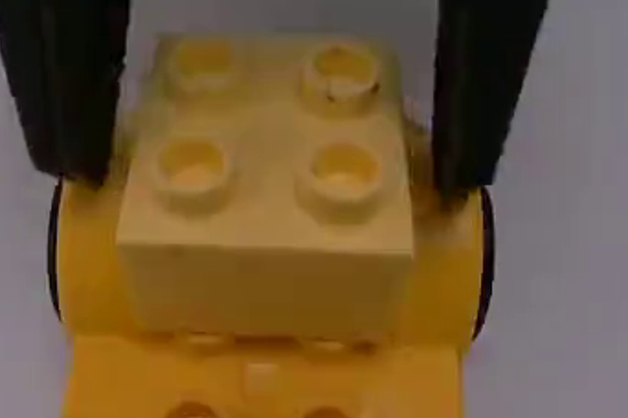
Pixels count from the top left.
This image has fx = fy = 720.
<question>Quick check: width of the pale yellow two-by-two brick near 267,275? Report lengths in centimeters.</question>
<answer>3.4</answer>
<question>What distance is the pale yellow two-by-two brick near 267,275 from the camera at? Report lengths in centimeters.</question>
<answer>8.5</answer>
